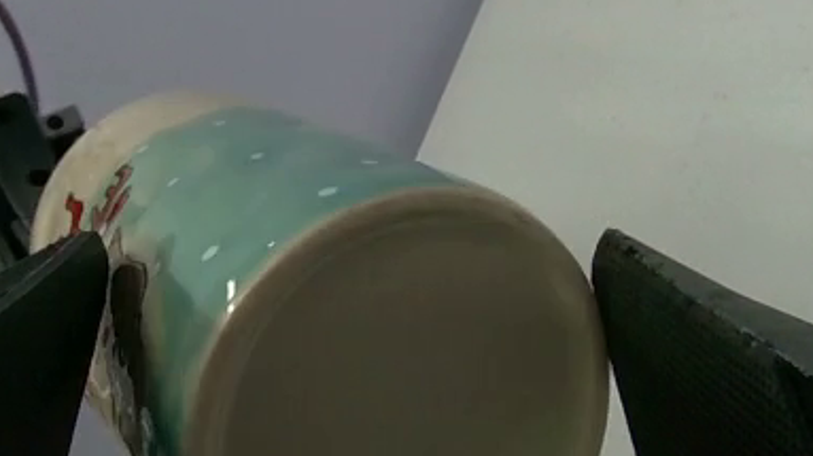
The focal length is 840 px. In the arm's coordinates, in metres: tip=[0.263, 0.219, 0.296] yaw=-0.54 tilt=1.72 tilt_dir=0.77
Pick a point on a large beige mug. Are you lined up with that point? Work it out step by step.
Large beige mug: pixel (351, 374)
Where the gripper would land, going straight down: (344, 232)
Error right in the picture ≈ 0.007 m
Error up in the picture ≈ -0.039 m
Picture right, in the arm's axes = (cos(yaw), sin(yaw)) = (cos(-0.54), sin(-0.54)) = (0.858, -0.514)
Picture up, in the arm's axes = (-sin(yaw), cos(yaw)) = (0.514, 0.858)
Move = error right × picture right + error up × picture up = 0.007 × (0.858, -0.514) + (-0.039) × (0.514, 0.858) = (-0.014, -0.037) m
Target = tip + move = (0.263, 0.219) + (-0.014, -0.037) = (0.249, 0.182) m
Length of the move = √((-0.014)² + (-0.037)²) = 0.040 m
Lined up (within 0.02 m)? 0.040 ≥ 0.02, so no
